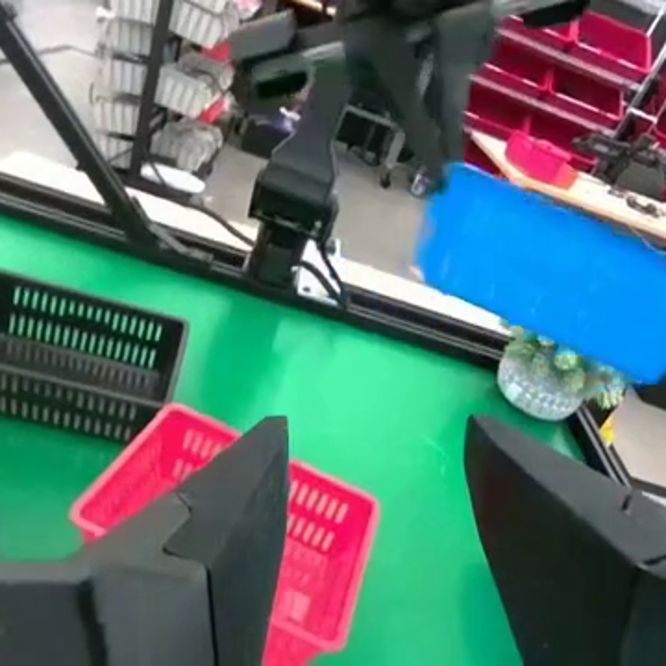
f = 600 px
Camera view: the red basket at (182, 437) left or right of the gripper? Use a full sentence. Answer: To center on the red basket at (182, 437), the arm must translate left.
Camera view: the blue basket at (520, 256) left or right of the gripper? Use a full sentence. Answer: To center on the blue basket at (520, 256), the arm must translate right.
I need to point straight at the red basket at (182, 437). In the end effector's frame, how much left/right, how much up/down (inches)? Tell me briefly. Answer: Go 3.9 inches to the left and 5.5 inches down.
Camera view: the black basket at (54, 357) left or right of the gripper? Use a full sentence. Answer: To center on the black basket at (54, 357), the arm must translate left.
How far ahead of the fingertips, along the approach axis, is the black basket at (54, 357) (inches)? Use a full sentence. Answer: The forward offset of the black basket at (54, 357) from the gripper's fingertips along the tool axis is 13.2 inches.
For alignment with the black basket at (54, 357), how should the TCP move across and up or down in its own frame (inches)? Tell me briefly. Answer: You'd move 8.5 inches to the left and 4.8 inches down.
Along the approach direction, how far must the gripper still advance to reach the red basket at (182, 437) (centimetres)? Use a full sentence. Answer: The forward offset of the red basket at (182, 437) from the gripper's fingertips along the tool axis is 24.6 centimetres.
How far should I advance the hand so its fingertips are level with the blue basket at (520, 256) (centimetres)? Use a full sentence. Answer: Ignoring sideways offset, the blue basket at (520, 256) is ahead of the fingertips along the tool axis by 17.8 centimetres.
